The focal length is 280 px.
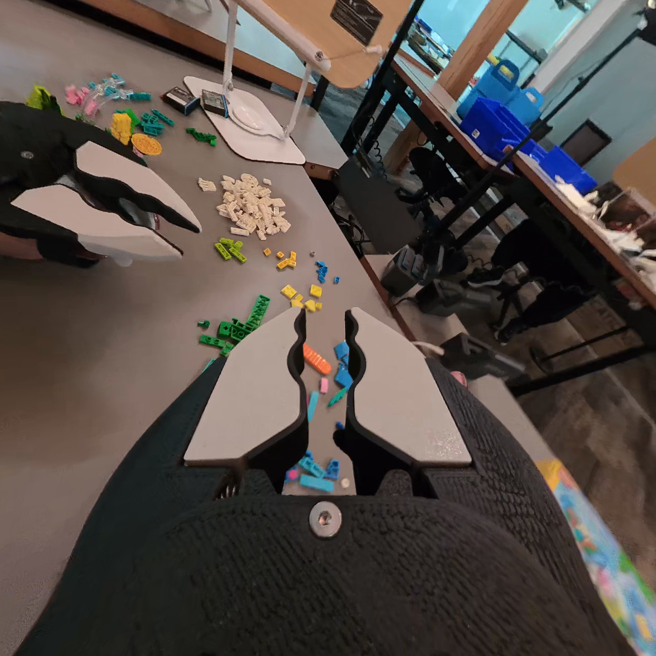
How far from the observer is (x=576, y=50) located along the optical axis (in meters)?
2.550

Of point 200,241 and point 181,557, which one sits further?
point 200,241

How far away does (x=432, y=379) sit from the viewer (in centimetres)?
8.5

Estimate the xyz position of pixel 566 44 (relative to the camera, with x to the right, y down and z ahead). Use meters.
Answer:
(2.247, -2.671, 2.591)

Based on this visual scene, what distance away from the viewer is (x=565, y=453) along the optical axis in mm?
1754

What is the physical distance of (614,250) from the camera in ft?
3.667

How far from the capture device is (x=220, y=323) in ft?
0.993

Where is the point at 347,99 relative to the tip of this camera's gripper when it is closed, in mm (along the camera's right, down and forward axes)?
(240, -2779, 3209)

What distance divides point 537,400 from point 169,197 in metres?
2.431

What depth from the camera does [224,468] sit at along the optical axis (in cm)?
6.2

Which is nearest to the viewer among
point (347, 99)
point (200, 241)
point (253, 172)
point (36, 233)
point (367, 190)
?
point (36, 233)

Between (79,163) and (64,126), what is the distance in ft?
0.109

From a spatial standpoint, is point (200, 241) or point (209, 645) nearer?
point (209, 645)

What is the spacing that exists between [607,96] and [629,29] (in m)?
0.472

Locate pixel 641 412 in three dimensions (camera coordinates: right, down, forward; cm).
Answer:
(308.9, 83.1, 271.5)

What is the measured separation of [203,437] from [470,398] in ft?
0.241

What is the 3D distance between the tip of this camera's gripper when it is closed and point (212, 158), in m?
0.438

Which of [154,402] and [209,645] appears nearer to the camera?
[209,645]

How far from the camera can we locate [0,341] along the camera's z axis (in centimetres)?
20.9

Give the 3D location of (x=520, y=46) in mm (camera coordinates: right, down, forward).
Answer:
(2301, -3367, 3290)

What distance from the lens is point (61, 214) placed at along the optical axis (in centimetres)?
17.0

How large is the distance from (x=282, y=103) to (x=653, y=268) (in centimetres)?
157.6

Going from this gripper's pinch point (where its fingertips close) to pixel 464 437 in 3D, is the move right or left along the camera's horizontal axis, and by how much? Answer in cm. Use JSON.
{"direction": "right", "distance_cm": 3.4}

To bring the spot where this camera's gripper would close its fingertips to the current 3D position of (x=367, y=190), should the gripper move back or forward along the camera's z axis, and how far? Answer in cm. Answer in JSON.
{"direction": "forward", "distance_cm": 45.0}

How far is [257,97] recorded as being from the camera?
612mm

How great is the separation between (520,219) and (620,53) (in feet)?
4.704

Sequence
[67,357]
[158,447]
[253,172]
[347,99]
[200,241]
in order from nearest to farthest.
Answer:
[158,447], [67,357], [200,241], [253,172], [347,99]
